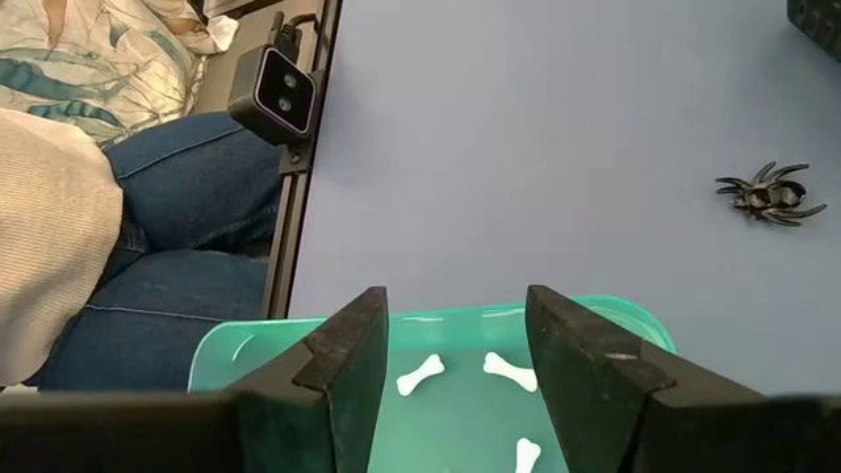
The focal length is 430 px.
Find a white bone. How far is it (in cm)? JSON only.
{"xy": [430, 368], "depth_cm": 21.0}
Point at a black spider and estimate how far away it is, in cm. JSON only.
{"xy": [769, 196], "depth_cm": 16.9}
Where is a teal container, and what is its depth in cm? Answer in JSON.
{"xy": [451, 428], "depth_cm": 19.7}
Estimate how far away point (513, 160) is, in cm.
22.7
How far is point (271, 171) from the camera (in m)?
0.460
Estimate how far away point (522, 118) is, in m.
0.232
